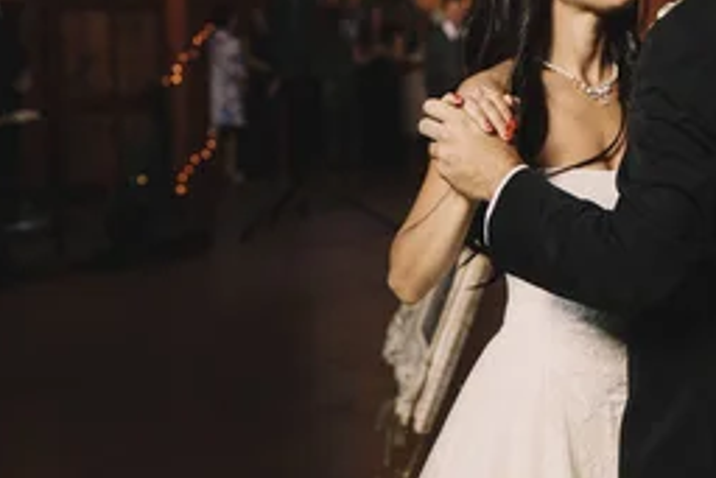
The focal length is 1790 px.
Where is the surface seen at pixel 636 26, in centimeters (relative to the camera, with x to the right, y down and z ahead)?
(35, -27, 225)

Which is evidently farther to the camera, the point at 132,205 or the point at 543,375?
the point at 132,205

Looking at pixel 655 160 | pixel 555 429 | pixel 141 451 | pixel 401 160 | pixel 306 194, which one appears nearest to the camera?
pixel 655 160

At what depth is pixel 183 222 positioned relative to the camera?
907 cm

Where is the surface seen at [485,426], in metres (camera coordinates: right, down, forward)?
(0.15, 0.22, 2.11)

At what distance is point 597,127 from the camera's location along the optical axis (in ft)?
7.08

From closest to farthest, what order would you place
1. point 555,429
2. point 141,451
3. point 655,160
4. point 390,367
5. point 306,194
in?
point 655,160 → point 555,429 → point 141,451 → point 390,367 → point 306,194

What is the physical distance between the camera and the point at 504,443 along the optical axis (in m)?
2.09

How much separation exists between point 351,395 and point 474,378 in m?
3.55

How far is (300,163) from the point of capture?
11.2 m

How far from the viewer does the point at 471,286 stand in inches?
102

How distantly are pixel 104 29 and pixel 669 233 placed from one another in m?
11.0

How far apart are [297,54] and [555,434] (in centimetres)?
838

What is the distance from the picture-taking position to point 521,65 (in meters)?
2.11

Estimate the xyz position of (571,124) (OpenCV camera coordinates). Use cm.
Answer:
(26, -14, 214)

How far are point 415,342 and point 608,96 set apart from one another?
2.71 metres

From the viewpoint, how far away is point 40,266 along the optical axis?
8609 millimetres

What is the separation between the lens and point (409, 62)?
14267mm

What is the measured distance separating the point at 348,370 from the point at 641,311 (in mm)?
4526

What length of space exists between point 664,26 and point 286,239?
321 inches

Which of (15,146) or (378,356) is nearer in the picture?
(378,356)

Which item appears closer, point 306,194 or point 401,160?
point 306,194

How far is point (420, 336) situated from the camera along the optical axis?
15.6 feet
